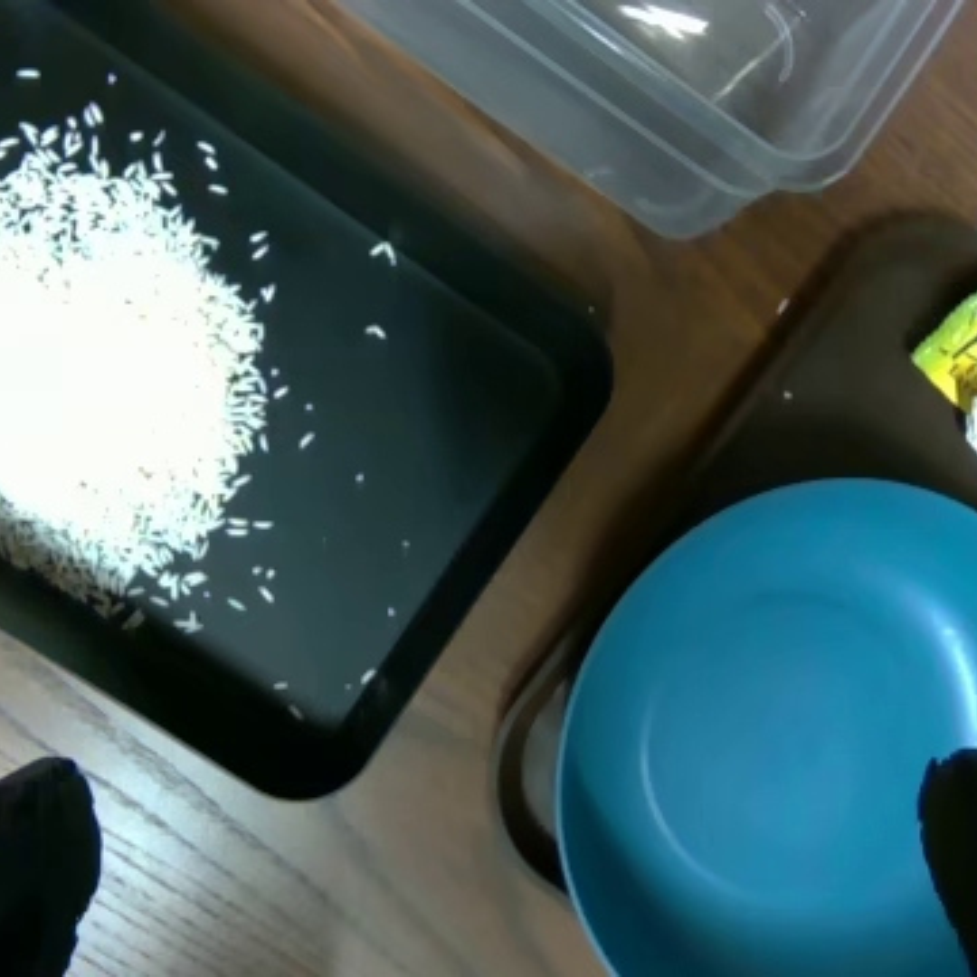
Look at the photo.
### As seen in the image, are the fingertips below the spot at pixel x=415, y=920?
No.

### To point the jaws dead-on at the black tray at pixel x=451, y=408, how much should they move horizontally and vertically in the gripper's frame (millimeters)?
18 mm left; 43 mm down.

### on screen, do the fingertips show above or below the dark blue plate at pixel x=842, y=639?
Below.

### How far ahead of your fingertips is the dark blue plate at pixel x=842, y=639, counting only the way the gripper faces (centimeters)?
21.0 cm.

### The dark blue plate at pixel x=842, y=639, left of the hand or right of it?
Right.

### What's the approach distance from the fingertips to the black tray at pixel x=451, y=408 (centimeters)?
23.5 cm.

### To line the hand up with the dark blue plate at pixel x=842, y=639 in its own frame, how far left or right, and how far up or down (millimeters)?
132 mm right; 128 mm down.

